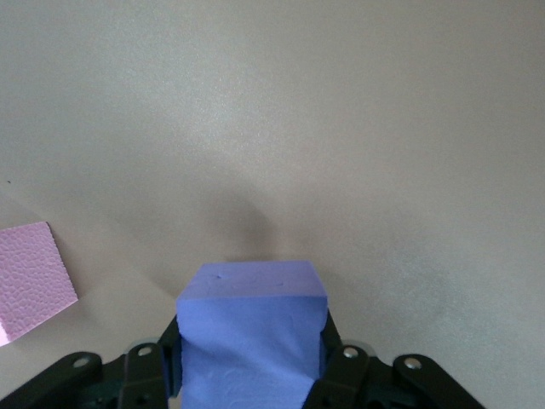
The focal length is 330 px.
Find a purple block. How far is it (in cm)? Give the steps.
Pixel: (252, 317)
Edges: (180, 334), (319, 334)
Apparent span = 319 - 180 = 139 px
True span ≈ 5.6 cm
Distance = focal length * true span / apparent span = 330 * 5.6 / 139 = 13.3 cm
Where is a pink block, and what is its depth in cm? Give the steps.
Pixel: (37, 290)
Edges: (38, 222), (38, 324)
Apparent span = 324 - 222 = 102 px
True span ≈ 6.7 cm
Distance = focal length * true span / apparent span = 330 * 6.7 / 102 = 21.7 cm
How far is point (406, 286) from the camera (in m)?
0.22
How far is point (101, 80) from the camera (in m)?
0.22
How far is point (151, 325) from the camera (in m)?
0.23
